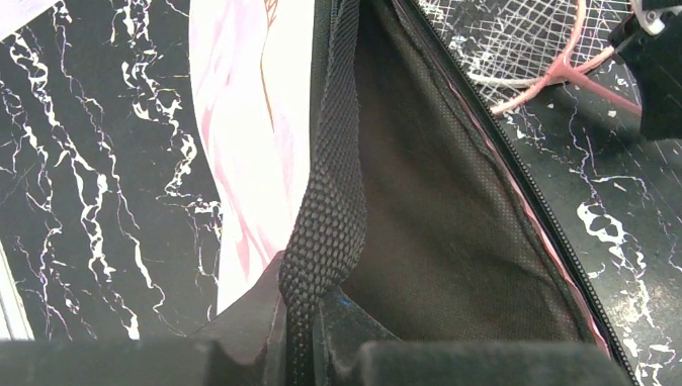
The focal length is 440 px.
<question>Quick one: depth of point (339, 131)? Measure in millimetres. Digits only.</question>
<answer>120</answer>
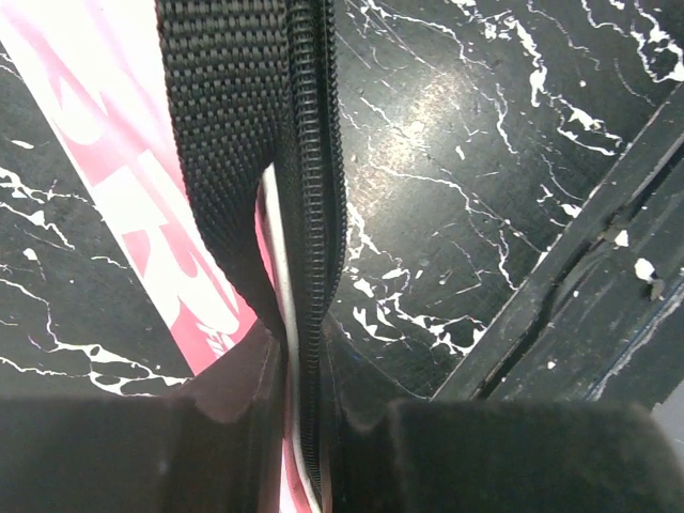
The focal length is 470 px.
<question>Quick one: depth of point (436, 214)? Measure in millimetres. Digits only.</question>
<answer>290</answer>
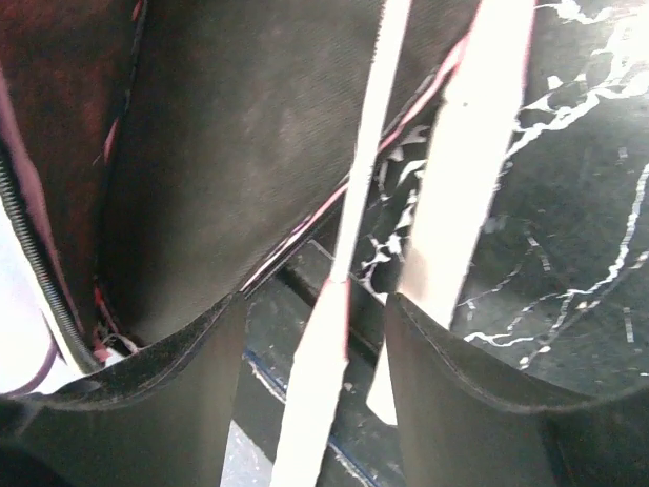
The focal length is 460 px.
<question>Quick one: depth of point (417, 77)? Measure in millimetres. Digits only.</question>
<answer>179</answer>
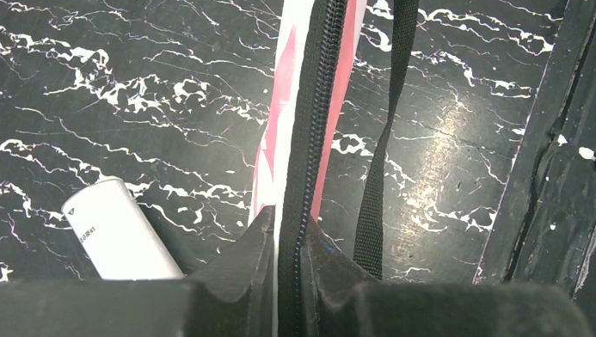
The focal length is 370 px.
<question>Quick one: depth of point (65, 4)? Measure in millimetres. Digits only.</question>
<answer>462</answer>
